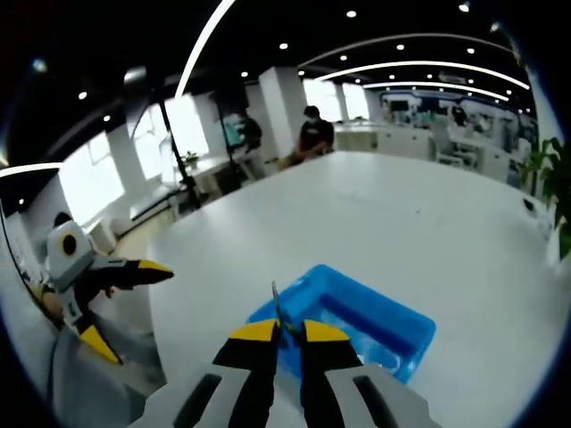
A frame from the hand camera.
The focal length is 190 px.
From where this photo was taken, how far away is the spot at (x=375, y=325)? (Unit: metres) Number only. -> 0.19
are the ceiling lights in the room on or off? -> the ceiling lights are on.
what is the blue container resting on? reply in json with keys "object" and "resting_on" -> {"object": "blue container", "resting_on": "white table"}
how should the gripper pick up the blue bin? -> pinch one rim and lift it level
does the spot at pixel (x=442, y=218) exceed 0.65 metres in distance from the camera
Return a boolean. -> false
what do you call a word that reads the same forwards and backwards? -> a word like that is called a palindrome.
